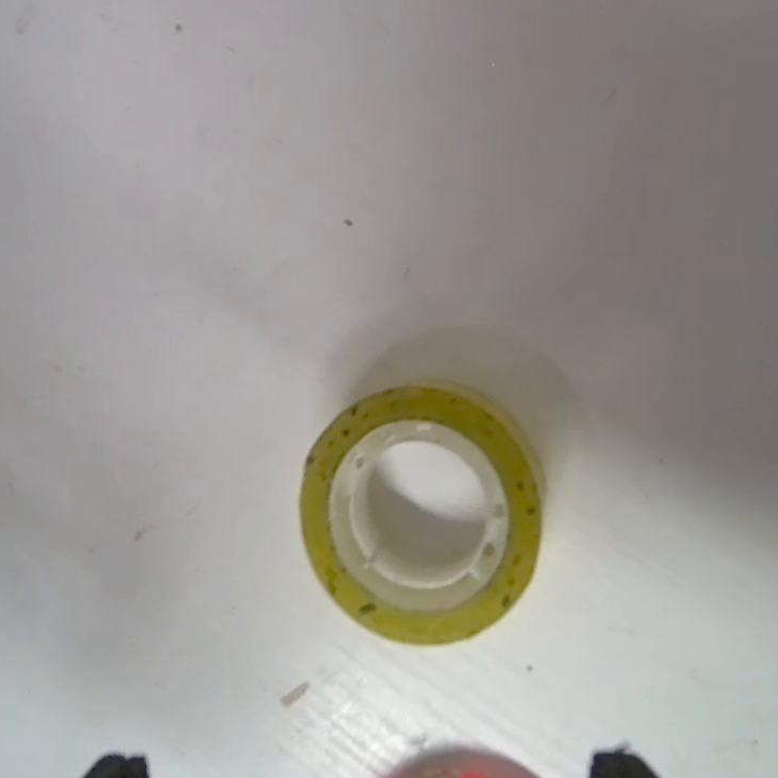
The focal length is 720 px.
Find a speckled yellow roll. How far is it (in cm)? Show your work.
Pixel: (426, 414)
Edge pixels: (301, 514), (541, 514)
Size in pixels = 541 - 301 = 240 px
Physical size ≈ 4.7 cm
Distance from the camera = focal length * physical size / size in pixels = 720 * 4.7 / 240 = 14.1 cm
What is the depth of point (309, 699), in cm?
16.5
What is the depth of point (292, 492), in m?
0.164
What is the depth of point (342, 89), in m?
0.154
